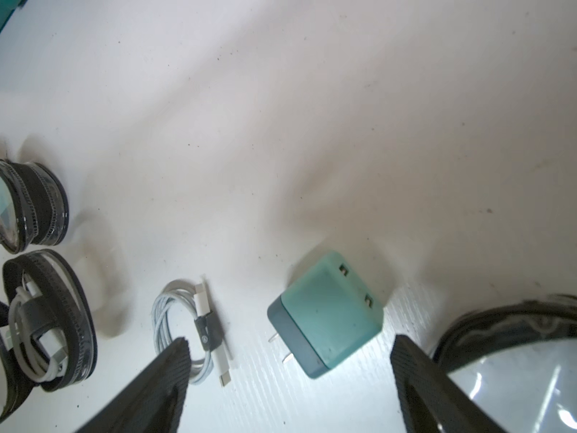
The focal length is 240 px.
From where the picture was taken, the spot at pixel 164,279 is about 199 millimeters away.
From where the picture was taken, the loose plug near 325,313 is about 120 millimeters away.
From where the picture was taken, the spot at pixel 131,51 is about 198 millimeters away.
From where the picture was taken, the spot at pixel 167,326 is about 202 millimeters away.
